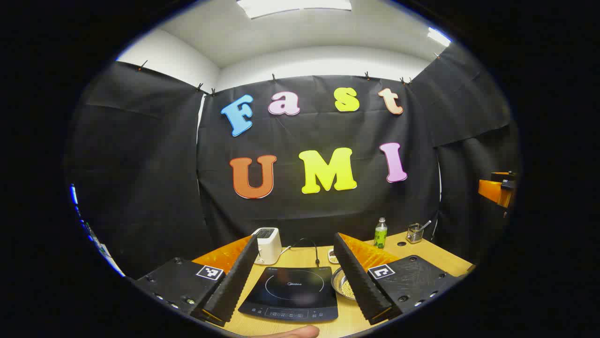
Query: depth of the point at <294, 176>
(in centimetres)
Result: The point at <294, 176> sits about 89.5 cm away.
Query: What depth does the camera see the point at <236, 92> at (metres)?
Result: 0.966 m.
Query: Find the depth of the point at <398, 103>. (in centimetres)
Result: 87.0 cm, roughly.
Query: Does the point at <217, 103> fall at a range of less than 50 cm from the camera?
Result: No.
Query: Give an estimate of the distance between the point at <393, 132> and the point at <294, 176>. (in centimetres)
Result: They're about 77.3 cm apart.
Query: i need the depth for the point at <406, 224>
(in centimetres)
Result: 73.7 cm or so.
